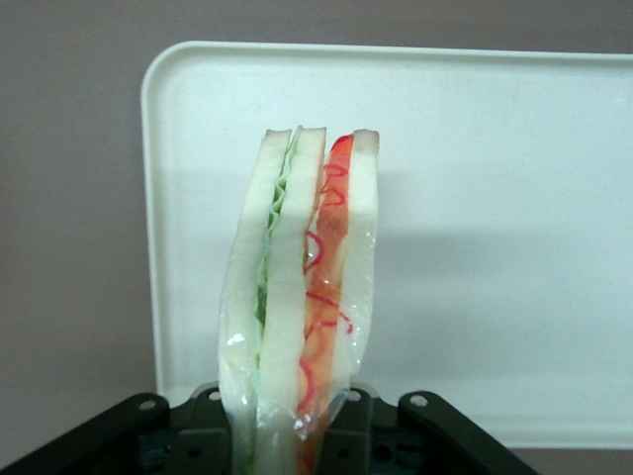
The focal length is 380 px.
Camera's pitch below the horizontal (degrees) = 81
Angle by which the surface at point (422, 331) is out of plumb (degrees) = 89
